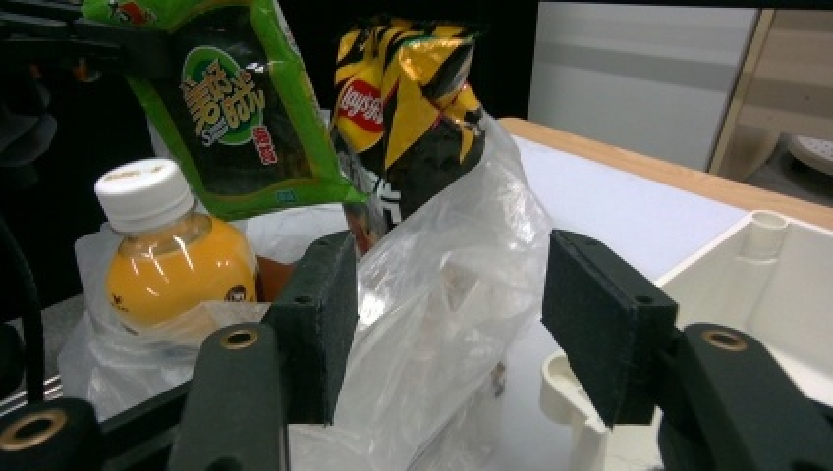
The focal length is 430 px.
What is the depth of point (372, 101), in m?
0.228
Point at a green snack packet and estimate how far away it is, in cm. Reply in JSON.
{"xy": [232, 112], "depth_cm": 22.7}
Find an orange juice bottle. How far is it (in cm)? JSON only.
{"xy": [183, 263], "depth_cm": 16.6}
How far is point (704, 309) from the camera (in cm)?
25.4
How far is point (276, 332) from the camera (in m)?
0.070
